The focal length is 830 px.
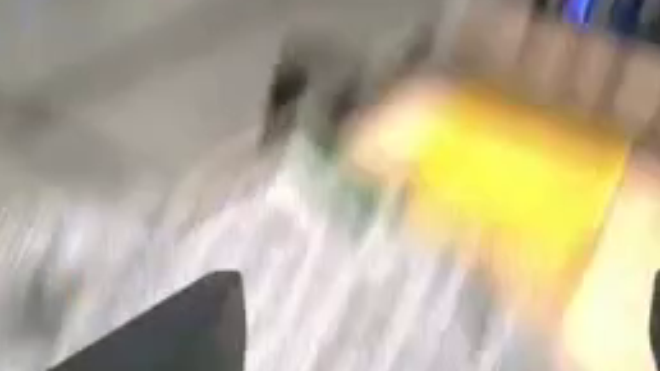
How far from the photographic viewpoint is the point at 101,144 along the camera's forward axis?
226.5 centimetres

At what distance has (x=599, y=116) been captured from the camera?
788 millimetres

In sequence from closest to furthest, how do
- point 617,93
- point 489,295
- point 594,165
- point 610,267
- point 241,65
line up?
point 489,295
point 610,267
point 594,165
point 617,93
point 241,65

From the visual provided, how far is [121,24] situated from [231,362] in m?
2.923

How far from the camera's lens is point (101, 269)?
17.21 inches

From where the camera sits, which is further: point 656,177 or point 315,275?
point 656,177

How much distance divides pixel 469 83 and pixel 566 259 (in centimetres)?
26.9

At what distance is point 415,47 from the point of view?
86.4cm

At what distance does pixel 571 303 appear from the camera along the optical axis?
0.568 m

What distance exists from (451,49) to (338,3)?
2353 millimetres

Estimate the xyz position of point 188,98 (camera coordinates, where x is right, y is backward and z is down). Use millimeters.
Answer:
(-420, -2514, -262)

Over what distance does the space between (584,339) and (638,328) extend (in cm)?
4.2

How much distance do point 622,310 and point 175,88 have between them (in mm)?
2129

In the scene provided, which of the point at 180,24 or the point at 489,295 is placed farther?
the point at 180,24

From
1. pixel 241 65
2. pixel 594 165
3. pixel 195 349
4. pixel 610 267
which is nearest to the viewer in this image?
pixel 195 349

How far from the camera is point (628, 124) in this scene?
2.560ft

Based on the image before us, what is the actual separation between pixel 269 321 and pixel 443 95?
46.2 cm

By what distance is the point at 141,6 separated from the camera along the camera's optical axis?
301.0cm

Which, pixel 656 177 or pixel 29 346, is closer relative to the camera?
pixel 29 346

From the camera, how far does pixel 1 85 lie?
247.1 centimetres

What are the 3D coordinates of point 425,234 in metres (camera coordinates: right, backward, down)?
(0.052, -0.441, 0.026)

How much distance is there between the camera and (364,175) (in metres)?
0.677

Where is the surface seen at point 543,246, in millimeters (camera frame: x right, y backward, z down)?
(161, -614, 46)
